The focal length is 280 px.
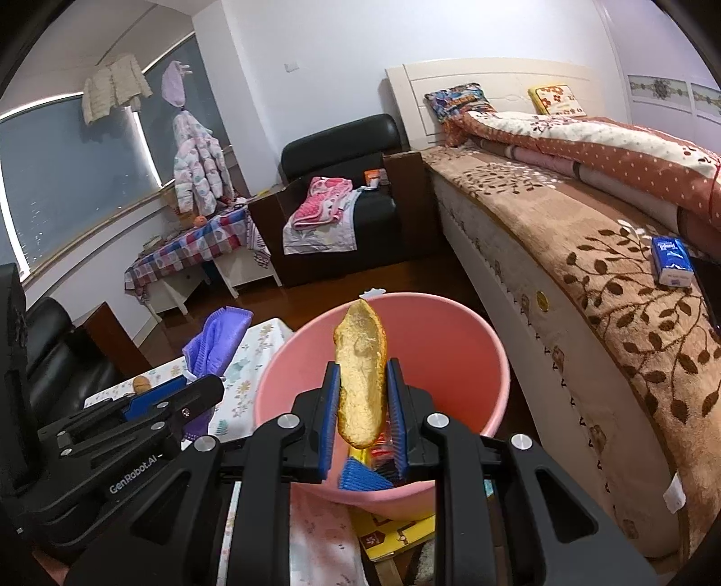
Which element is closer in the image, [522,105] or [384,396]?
[384,396]

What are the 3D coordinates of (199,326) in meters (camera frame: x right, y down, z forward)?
(-1.060, 0.189, 1.585)

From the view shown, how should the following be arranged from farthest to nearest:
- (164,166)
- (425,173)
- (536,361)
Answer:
(164,166) → (425,173) → (536,361)

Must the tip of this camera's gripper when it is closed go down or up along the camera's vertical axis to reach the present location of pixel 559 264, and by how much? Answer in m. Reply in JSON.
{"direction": "up", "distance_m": 0.083}

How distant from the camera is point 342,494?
0.142 m

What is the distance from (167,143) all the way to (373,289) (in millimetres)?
2294

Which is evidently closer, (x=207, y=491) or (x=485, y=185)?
(x=207, y=491)

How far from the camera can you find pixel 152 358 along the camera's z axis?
4.768ft

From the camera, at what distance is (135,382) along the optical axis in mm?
321

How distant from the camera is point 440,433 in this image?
7.2 centimetres

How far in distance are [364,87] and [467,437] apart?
2062 mm

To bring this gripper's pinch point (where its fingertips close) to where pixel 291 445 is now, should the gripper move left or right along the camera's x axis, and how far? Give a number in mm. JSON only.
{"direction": "left", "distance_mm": 22}

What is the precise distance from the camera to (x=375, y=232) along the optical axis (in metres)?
1.319

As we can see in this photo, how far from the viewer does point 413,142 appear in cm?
157.4

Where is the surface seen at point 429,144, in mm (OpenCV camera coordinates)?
(438, -993, 1565)

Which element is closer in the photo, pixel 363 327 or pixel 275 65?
pixel 363 327

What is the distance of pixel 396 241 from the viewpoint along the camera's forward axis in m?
1.342

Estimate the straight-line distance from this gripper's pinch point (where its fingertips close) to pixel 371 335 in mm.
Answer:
19

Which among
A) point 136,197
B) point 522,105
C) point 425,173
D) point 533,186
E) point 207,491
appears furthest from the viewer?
point 136,197

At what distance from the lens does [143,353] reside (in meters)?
1.547

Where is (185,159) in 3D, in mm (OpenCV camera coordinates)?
(-1137, -887, 1359)

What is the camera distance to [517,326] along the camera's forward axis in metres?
0.557

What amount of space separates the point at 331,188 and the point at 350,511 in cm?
141.7

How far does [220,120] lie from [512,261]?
2221 mm

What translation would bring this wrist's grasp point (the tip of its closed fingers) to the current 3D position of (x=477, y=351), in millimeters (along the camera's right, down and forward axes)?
(107, 14, 110)

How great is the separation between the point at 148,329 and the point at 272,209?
1545 millimetres

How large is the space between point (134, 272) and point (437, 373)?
7.232ft
